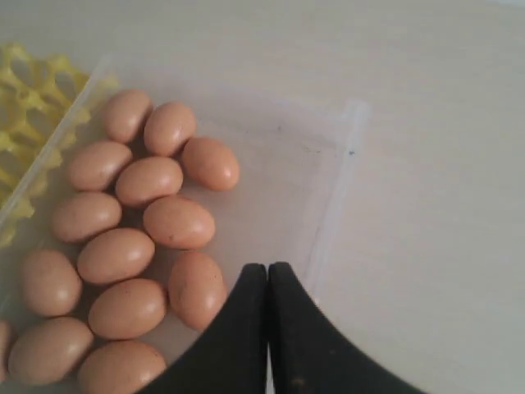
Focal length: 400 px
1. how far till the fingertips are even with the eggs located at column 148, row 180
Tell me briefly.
8.4 inches forward.
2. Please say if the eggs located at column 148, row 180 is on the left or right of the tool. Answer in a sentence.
That's left.
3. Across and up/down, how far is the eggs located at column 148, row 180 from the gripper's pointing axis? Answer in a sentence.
It's 3.6 inches left and 1.6 inches down.
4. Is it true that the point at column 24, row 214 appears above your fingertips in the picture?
Yes.
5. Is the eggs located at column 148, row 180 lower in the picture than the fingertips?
No.
